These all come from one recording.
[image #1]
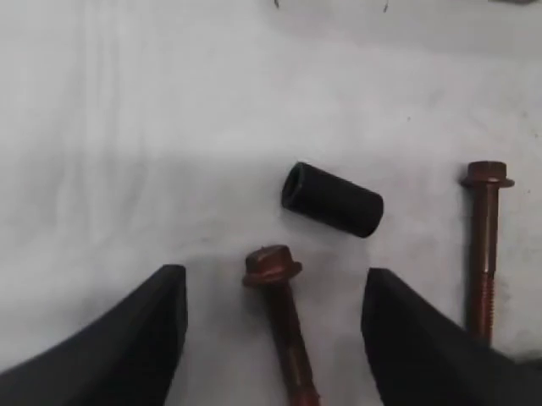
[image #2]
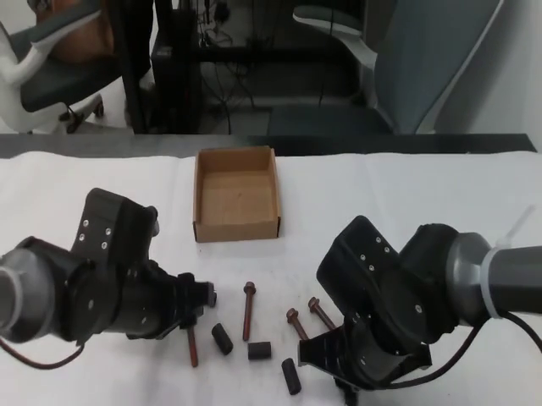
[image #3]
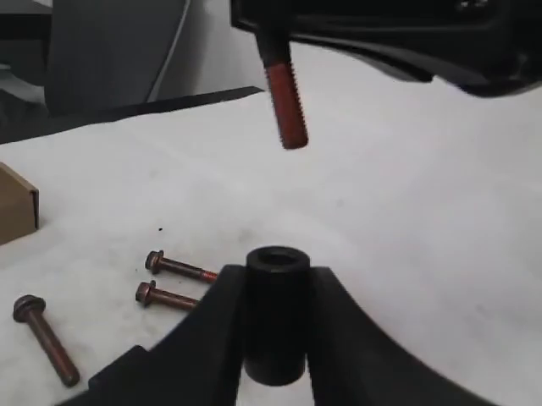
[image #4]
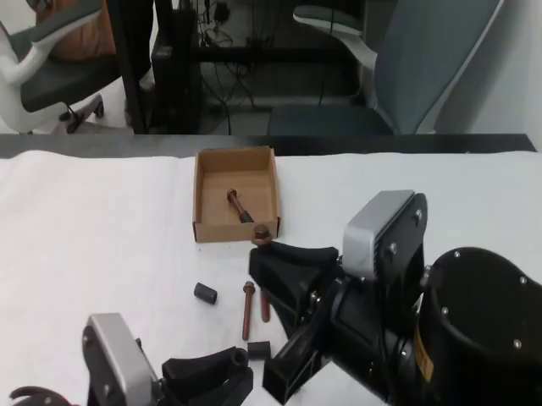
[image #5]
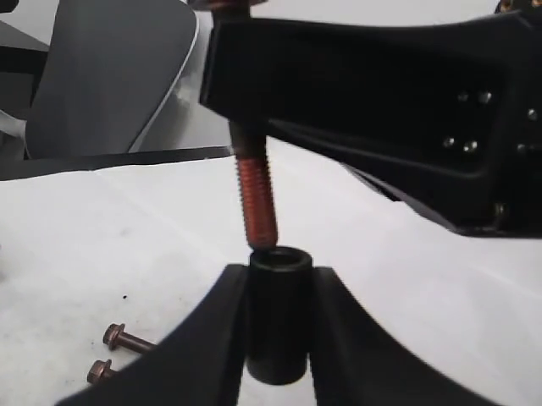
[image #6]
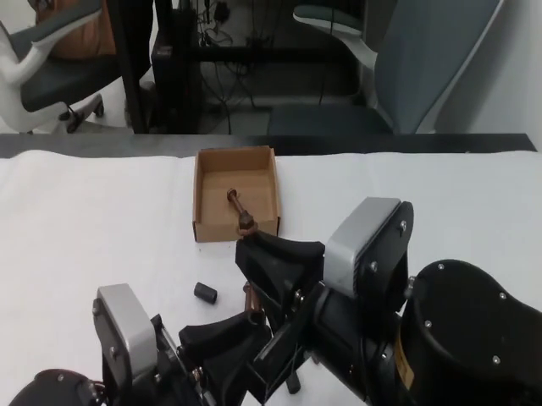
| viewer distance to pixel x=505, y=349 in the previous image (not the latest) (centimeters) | 46 |
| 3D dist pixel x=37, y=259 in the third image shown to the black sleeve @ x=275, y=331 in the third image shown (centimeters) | 30 |
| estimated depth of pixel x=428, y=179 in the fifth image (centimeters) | 10 |
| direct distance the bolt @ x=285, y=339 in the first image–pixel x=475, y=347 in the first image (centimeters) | 7 |
